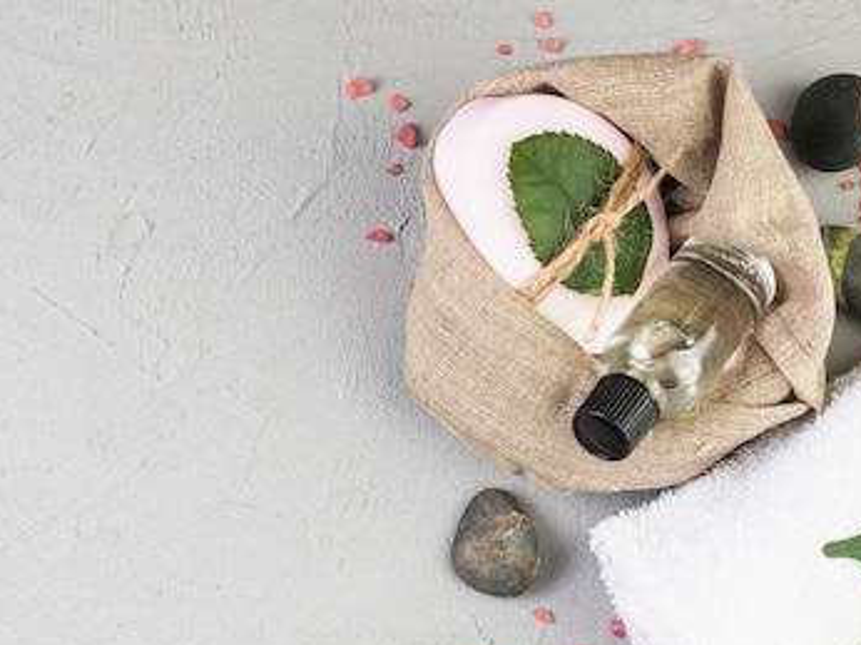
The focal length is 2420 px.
Tell me the width of the white soap bar in the real world. Answer in centimeters.

roughly 6 cm

gripper aperture needed for the glass bottle located at <673, 344> (centimeters)?

roughly 3 cm

camera to the glass bottle located at <673, 344> distance pls
Answer in centimeters.

roughly 76 cm

For a two-finger grasp, how wide is the burlap sack located at <551, 369> (centimeters)?

roughly 14 cm

Please tell me how long the white soap bar is. Answer in centimeters.

roughly 9 cm

The twine string located at <600, 232> — how long is it (centimeters)?

roughly 7 cm

Say how far the glass bottle located at <673, 344> is from the white soap bar located at <493, 197>. Answer in centimeters.

roughly 8 cm

Need depth of the burlap sack located at <551, 369> from the camera. Answer in centimeters.

roughly 78 cm

